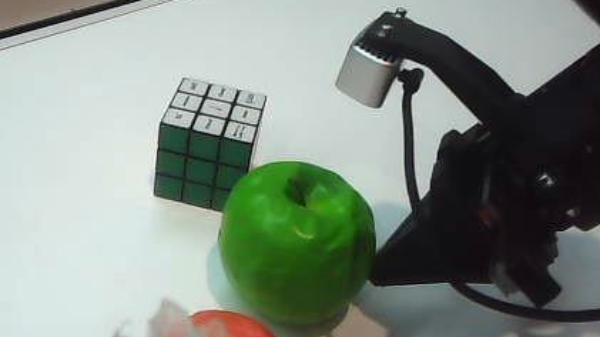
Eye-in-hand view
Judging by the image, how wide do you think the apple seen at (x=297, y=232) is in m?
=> The width of the apple seen at (x=297, y=232) is 0.08 metres.
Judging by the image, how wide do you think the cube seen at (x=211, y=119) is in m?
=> The width of the cube seen at (x=211, y=119) is 0.06 metres.
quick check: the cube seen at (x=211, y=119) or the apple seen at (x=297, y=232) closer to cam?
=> The nearer to the camera, of the cube seen at (x=211, y=119) and the apple seen at (x=297, y=232), is the apple.
